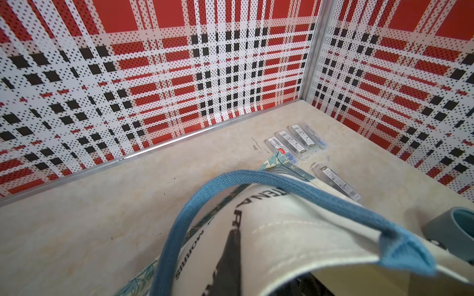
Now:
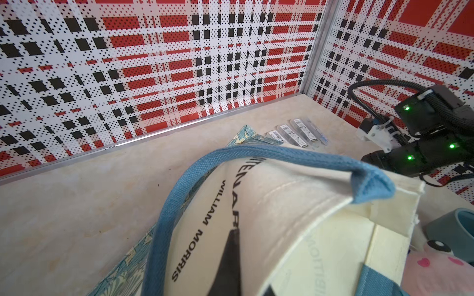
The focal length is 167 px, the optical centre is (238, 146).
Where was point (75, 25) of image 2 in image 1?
[88, 53]
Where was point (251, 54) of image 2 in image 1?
[248, 66]
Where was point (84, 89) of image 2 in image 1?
[96, 108]
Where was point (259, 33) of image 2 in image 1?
[255, 46]
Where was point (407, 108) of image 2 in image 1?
moved
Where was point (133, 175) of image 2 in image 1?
[141, 185]
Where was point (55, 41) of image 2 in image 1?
[72, 68]
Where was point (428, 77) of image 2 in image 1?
[421, 79]
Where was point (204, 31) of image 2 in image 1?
[203, 49]
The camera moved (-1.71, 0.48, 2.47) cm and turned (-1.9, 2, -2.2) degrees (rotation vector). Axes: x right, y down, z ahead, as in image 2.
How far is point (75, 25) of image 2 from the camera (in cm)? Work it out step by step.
Same point in image 1: (88, 53)
Lens distortion: small, but non-square pixels can throw off triangulation
Depth ~ 34.4 cm
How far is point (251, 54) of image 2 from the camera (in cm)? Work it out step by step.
Same point in image 1: (248, 66)
Lens distortion: small, but non-square pixels can throw off triangulation
Depth ~ 59.8 cm
